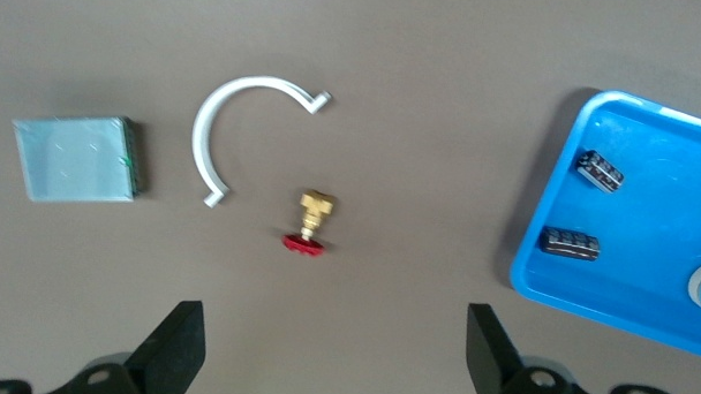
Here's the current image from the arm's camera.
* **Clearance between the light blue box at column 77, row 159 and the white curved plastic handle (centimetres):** 7.0
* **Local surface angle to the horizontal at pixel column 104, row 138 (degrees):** 1
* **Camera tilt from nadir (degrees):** 17
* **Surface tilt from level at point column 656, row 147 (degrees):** 0
